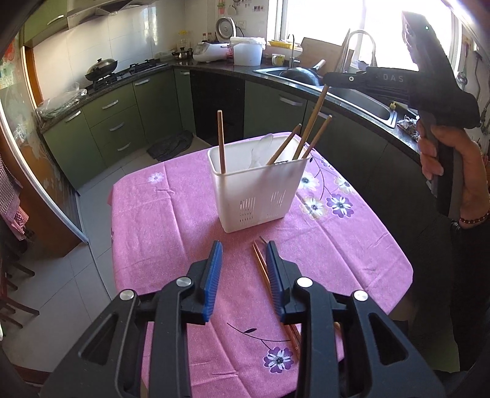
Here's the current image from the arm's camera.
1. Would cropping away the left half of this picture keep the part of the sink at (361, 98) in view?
yes
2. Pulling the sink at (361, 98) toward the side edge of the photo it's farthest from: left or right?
left
